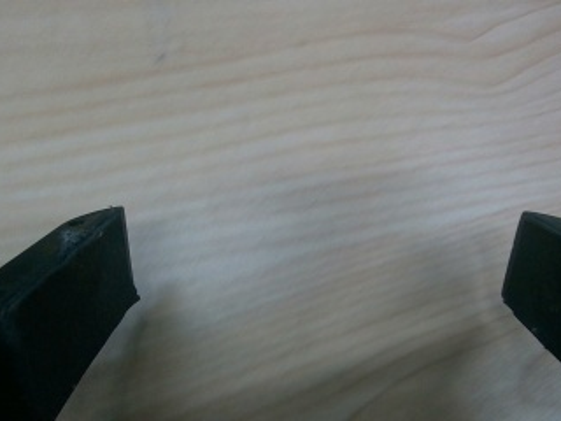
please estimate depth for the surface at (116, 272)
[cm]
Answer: 8.1
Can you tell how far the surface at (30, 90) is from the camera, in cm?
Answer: 13.9
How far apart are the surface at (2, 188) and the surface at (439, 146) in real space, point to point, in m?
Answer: 0.142
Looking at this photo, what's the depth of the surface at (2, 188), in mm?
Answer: 120
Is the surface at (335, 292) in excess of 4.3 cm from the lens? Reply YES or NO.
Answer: YES
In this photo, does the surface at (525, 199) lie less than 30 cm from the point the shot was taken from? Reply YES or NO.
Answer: YES
